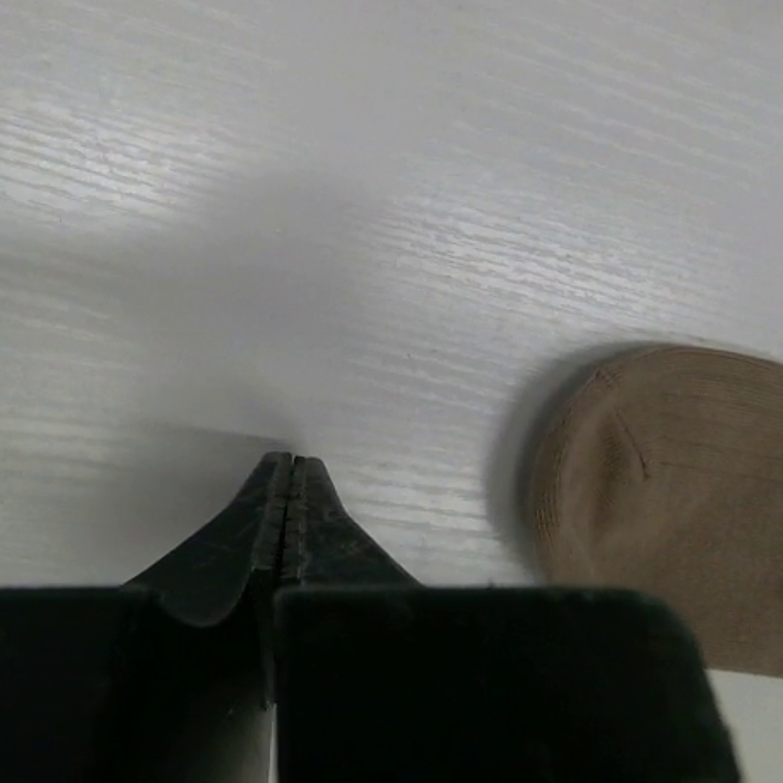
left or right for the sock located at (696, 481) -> right
